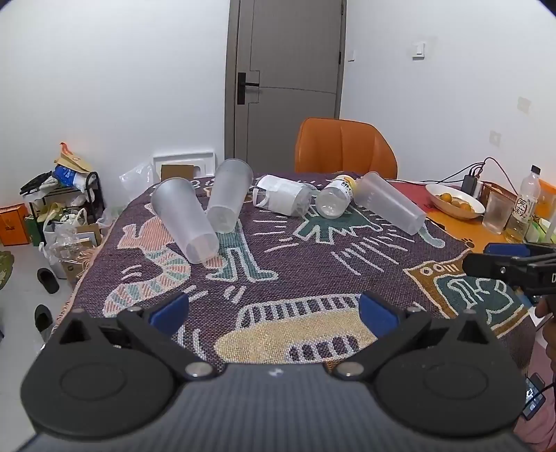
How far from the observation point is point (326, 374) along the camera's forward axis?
59 mm

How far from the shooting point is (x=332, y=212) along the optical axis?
499 mm

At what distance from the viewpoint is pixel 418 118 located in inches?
42.68

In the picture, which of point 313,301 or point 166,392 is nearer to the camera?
point 166,392

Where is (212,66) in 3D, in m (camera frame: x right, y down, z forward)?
(-0.426, -1.127, 1.469)

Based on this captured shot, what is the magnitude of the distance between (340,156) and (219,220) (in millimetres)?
767

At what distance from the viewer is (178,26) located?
49.04 inches

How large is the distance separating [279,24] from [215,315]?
1.927m

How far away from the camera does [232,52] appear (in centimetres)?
143.9

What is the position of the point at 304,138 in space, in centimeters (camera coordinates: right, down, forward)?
(11.1, -35.0, 92.0)

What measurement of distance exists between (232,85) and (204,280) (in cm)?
164.6

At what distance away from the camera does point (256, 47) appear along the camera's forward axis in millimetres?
1456

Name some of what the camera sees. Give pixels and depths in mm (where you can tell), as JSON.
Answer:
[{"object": "bottle", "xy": [524, 205]}, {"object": "orange chair", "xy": [343, 149], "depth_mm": 1025}, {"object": "patterned cloth", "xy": [295, 271], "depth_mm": 363}, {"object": "glass", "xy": [497, 212]}]

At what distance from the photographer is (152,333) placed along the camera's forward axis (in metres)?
0.075

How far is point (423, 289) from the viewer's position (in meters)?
0.329

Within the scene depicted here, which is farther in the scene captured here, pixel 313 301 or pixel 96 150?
pixel 96 150

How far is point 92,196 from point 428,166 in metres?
2.105
